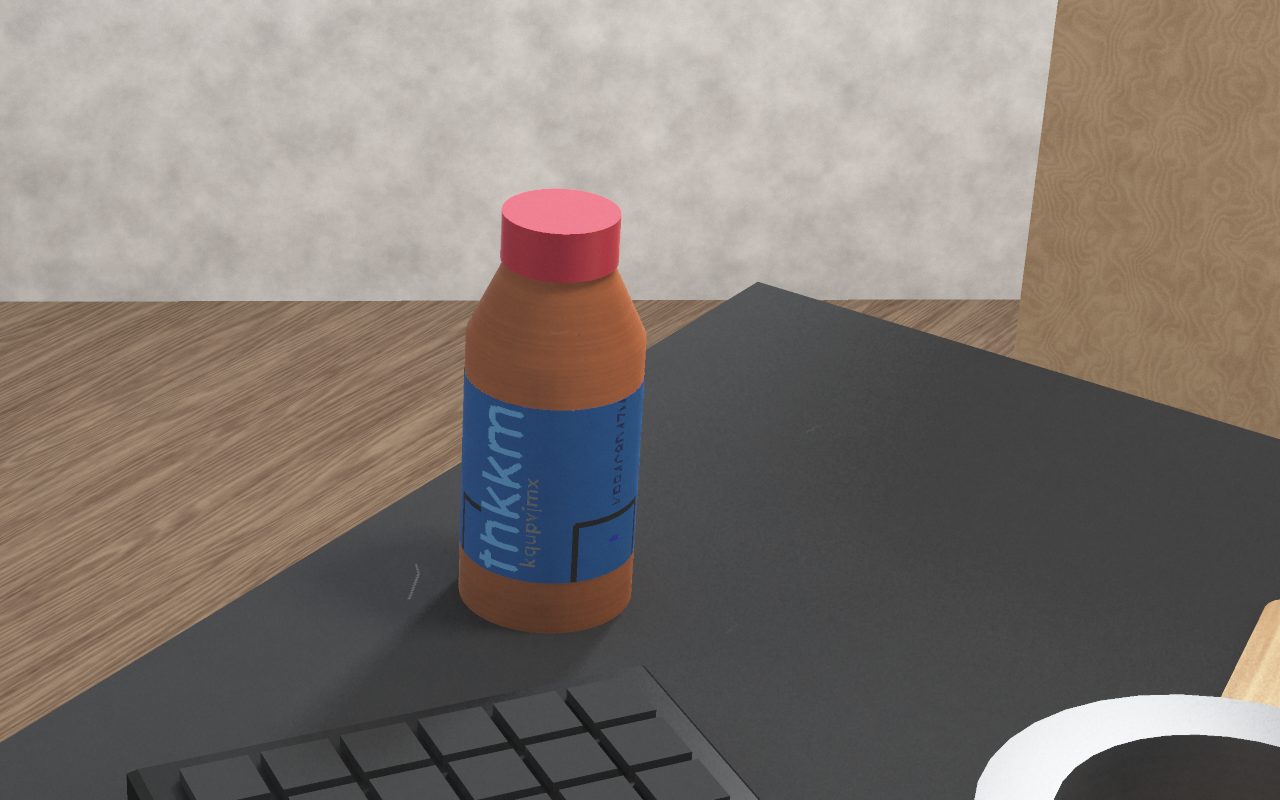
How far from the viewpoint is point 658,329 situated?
3.01 m

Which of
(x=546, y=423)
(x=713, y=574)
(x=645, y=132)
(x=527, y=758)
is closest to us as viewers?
(x=527, y=758)

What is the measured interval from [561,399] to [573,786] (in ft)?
0.35

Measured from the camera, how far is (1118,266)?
44.50 inches

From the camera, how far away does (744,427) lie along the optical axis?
32.19 inches

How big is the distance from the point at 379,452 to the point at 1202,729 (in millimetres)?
2157

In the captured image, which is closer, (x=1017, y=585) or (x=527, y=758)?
(x=527, y=758)

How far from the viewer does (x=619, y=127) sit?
9.785 ft

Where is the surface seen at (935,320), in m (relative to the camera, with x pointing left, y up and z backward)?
(-0.335, 0.090, -3.072)

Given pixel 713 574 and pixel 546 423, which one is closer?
pixel 546 423

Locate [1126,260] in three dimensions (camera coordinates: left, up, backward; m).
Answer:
(-0.202, 0.058, -1.127)

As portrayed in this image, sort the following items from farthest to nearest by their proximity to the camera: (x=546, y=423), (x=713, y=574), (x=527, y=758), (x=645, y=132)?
(x=645, y=132) → (x=713, y=574) → (x=546, y=423) → (x=527, y=758)

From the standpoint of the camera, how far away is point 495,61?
2.93 m

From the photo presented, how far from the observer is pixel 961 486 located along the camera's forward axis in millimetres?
791

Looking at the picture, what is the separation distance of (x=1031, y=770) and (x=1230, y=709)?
5.5 centimetres

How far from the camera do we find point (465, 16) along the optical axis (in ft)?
9.53

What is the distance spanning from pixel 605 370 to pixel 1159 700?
0.16 m

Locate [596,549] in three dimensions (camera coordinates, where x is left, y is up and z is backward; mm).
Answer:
(11, -38, -697)

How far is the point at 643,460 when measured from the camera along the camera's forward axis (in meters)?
0.80

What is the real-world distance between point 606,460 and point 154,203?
7.669ft

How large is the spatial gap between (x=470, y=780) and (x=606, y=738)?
0.119ft

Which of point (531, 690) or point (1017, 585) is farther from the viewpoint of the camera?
point (1017, 585)

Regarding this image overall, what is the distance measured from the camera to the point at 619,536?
2.304ft
